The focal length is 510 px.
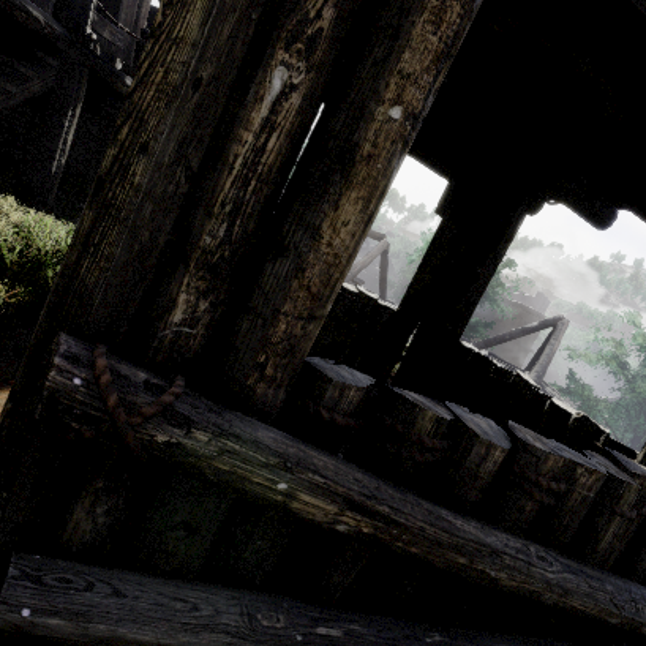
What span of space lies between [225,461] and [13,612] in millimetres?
722

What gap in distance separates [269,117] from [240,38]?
0.65ft

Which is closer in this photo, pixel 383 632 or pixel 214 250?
pixel 214 250

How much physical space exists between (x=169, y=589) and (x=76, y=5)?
7.87 m

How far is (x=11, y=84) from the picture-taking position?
630cm

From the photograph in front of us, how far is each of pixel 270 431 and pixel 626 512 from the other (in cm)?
172

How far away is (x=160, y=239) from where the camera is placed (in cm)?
144

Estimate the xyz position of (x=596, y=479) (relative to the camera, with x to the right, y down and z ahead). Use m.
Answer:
(1.14, 0.66, 2.10)

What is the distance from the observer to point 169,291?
149 centimetres

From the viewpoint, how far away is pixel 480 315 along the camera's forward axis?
42861mm

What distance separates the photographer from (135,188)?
1.38 meters

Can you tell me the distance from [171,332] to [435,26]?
113 cm

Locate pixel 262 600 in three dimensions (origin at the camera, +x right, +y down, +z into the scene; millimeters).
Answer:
(-212, 972, 1682)

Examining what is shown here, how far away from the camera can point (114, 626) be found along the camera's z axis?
1422mm

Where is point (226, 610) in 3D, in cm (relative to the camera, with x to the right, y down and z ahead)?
(-32, 95, 159)

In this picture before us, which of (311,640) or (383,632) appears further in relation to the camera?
(383,632)

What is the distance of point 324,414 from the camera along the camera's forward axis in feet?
5.46

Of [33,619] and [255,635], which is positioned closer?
[33,619]

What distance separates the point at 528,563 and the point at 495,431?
0.53 meters

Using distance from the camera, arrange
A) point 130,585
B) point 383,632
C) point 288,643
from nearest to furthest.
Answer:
point 130,585, point 288,643, point 383,632

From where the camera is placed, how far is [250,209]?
4.88 feet

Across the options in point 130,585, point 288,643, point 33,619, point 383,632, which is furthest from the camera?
point 383,632

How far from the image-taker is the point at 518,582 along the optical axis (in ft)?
6.30
